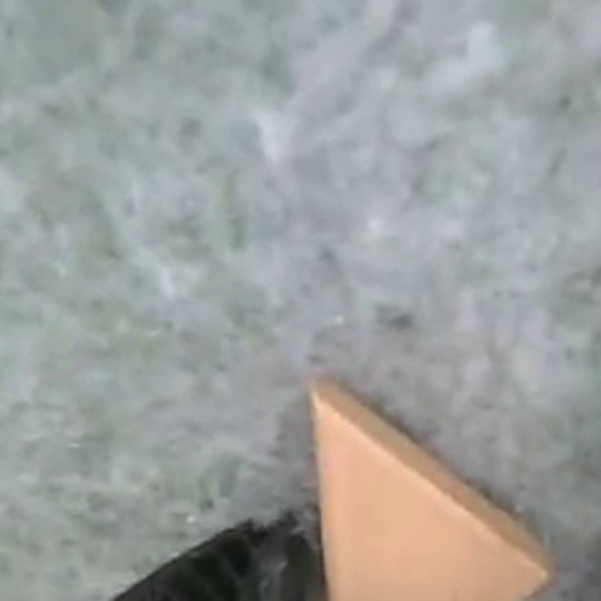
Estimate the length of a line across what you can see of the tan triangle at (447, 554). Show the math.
True size ≈ 2.5 cm
Edges: (325, 565), (542, 547)
Size in pixels = √((542 − 325)² + (565 − 547)²) = 218 px
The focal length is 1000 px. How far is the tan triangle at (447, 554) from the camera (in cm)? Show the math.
Depth = focal length × true size / size in pixels = 1000 × 2.5 / 218 = 11.5 cm
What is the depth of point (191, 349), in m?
0.107
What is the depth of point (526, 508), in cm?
11.7
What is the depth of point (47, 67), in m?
0.094
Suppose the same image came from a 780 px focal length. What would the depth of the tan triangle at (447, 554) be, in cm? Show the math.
Depth = focal length × true size / size in pixels = 780 × 2.5 / 218 = 8.9 cm
